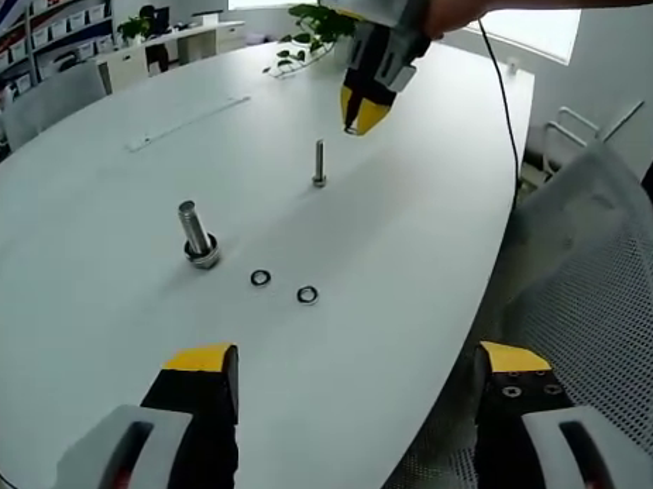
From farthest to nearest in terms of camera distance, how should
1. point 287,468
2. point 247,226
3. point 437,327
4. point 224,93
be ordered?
point 224,93, point 247,226, point 437,327, point 287,468

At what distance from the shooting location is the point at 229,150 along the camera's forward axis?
17.32 inches

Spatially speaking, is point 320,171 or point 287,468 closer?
point 287,468

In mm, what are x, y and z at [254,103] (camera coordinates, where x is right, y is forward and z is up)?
(-161, 585, 302)

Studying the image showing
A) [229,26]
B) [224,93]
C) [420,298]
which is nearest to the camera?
[420,298]

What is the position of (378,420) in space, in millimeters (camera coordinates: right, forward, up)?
(35, 187, -129)

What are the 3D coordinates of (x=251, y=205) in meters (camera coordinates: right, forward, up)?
(-0.089, 0.346, 0.046)

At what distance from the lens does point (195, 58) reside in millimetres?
2560

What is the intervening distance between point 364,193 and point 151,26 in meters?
3.489

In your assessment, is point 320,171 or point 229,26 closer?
point 320,171

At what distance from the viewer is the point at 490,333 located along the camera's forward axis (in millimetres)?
246

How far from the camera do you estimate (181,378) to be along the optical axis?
0.086 meters

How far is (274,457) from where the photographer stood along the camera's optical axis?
6.58 inches

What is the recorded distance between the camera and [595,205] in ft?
0.701

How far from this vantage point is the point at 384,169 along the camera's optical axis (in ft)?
1.331

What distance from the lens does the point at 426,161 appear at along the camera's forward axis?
0.429m

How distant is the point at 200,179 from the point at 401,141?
1.067 feet

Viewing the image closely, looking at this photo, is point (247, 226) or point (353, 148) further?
point (353, 148)

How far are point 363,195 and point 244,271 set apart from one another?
174mm

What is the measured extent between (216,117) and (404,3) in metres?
0.456

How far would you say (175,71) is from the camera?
86.7cm

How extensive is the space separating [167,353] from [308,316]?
0.420 ft

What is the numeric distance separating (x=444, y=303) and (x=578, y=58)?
247.0 centimetres
